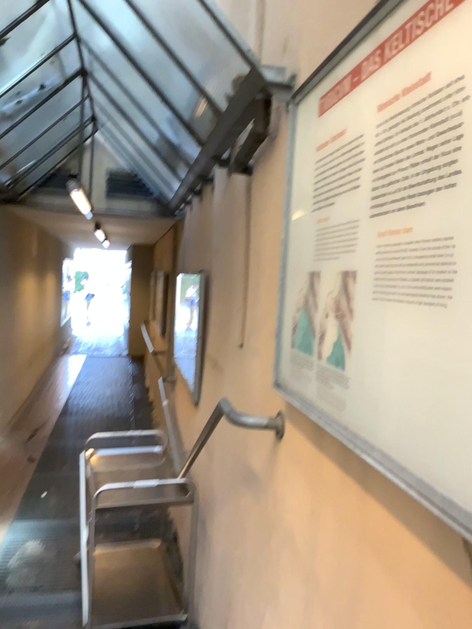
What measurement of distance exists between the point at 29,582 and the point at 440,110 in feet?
11.6

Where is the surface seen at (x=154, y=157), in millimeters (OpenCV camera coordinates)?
(-591, -1119, 3779)

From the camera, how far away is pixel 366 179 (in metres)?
1.06

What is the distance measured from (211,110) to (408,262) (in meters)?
1.71

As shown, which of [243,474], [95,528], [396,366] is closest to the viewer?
[396,366]

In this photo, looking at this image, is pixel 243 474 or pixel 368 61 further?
pixel 243 474

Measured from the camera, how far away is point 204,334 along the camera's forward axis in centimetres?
341

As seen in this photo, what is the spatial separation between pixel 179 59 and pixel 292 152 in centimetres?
98

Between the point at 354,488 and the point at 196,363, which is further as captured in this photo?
the point at 196,363

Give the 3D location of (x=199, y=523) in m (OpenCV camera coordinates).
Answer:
(-0.21, 1.19, 2.95)

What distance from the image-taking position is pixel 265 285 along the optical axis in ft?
6.53

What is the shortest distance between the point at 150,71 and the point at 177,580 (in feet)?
9.40

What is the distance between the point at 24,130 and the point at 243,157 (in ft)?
7.79

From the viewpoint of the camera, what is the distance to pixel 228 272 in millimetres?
2777

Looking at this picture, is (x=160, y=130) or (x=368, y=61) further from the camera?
(x=160, y=130)

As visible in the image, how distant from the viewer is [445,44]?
81 cm

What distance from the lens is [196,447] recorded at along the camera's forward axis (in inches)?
94.6

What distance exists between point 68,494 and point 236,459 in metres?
2.83

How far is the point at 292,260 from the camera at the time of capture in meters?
1.50

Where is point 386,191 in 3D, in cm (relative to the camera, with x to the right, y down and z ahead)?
(28, -23, 98)

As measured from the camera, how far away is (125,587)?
2.95m

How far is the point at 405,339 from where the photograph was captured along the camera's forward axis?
35.3 inches

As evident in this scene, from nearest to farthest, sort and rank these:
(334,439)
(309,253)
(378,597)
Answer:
(378,597), (334,439), (309,253)
